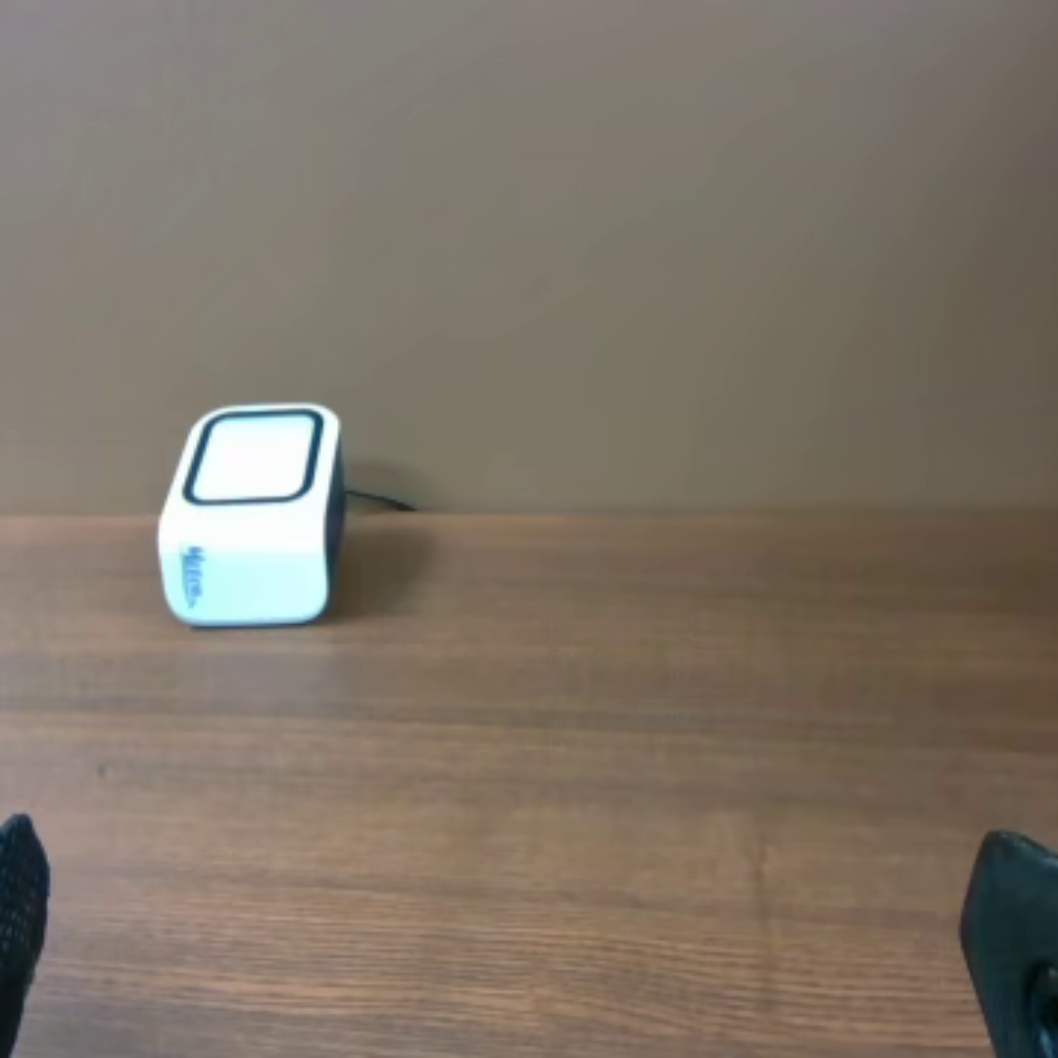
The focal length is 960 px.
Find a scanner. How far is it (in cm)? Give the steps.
Location: (251, 515)
Edges: (163, 514), (342, 514)
Apparent size = 342 - 163 = 179 px
Actual size: about 9.6 cm
Distance = focal length * actual size / apparent size = 960 * 9.6 / 179 = 51.5 cm
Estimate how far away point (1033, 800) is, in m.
0.373
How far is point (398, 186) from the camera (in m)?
0.565
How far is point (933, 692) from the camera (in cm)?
44.3
